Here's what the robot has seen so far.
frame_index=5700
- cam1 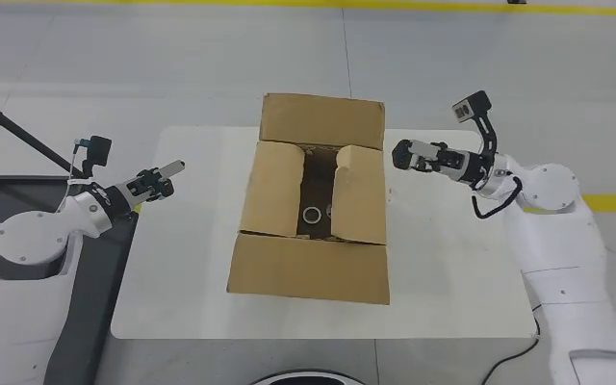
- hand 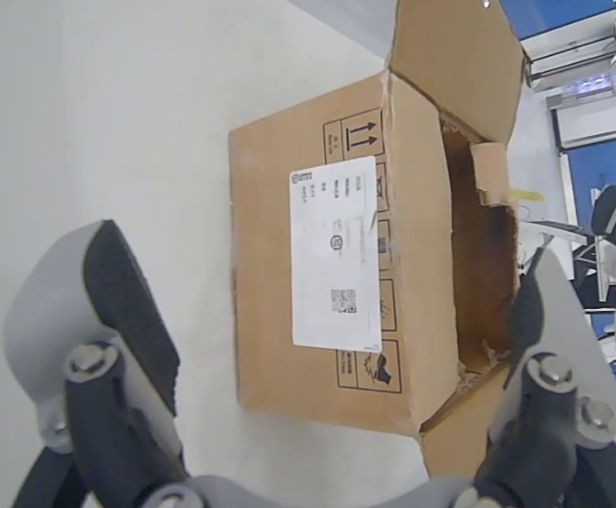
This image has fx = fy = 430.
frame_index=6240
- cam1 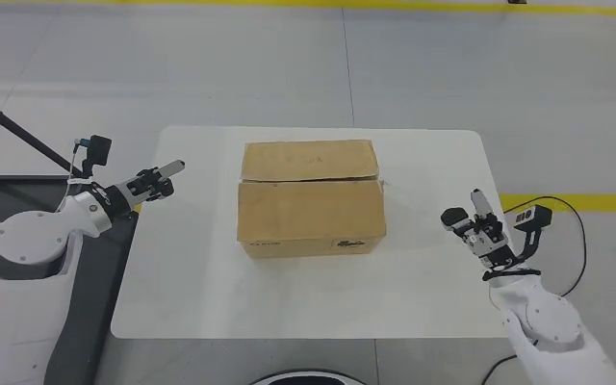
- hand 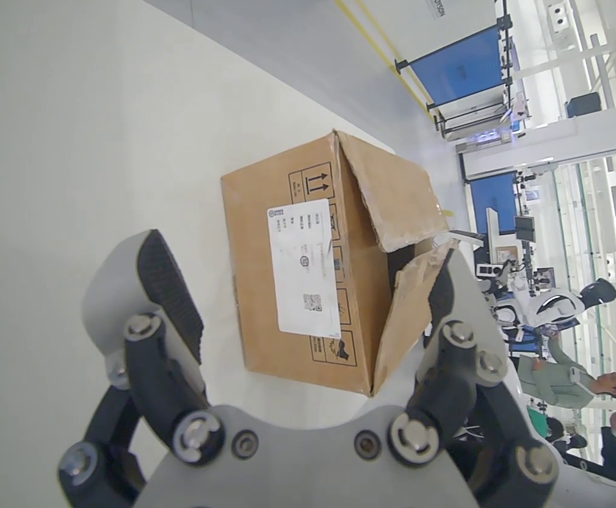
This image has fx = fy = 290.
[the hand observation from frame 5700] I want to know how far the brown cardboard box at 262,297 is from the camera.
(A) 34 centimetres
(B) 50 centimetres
(A)
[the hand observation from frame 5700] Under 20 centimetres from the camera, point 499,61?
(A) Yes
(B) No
(B)
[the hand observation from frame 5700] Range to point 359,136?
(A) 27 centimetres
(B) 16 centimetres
(A)
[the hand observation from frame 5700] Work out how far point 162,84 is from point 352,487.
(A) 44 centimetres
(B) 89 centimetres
(A)
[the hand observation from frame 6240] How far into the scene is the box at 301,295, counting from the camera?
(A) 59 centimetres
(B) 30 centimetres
(B)
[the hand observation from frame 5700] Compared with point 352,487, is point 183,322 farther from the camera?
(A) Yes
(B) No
(B)
